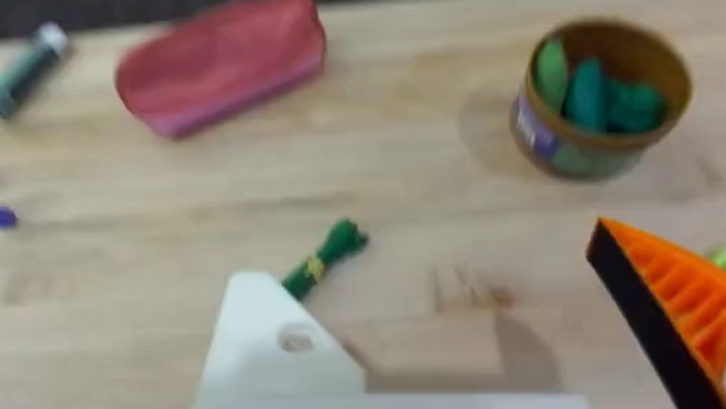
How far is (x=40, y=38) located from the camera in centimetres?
62.6

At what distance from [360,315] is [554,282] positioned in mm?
186

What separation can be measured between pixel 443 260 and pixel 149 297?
0.965 ft

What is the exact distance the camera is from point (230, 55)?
1.781 ft

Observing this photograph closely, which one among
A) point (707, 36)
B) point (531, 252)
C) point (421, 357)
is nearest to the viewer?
point (421, 357)

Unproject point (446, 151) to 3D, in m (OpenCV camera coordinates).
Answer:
(0.090, -0.057, 0.540)

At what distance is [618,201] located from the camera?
0.500m

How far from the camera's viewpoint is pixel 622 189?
506mm

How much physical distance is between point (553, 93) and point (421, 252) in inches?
7.56

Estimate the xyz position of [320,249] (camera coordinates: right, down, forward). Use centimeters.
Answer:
(-4.1, 4.4, 48.3)

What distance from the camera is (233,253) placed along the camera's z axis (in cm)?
50.6

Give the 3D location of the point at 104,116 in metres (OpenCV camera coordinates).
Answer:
(-0.309, -0.104, 0.596)

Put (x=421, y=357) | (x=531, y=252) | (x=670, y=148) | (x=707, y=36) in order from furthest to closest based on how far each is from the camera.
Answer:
(x=707, y=36)
(x=670, y=148)
(x=531, y=252)
(x=421, y=357)

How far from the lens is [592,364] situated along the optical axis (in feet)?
1.433

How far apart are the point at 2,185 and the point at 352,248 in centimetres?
41.1

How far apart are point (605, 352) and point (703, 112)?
11.47 inches

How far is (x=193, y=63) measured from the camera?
53.6 centimetres

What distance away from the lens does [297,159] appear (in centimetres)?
55.0

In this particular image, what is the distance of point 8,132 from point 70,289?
234 millimetres

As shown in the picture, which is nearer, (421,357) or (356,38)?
(421,357)

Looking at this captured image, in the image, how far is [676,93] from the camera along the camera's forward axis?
0.456 metres

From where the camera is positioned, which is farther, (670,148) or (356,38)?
(356,38)

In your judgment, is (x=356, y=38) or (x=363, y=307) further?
(x=356, y=38)
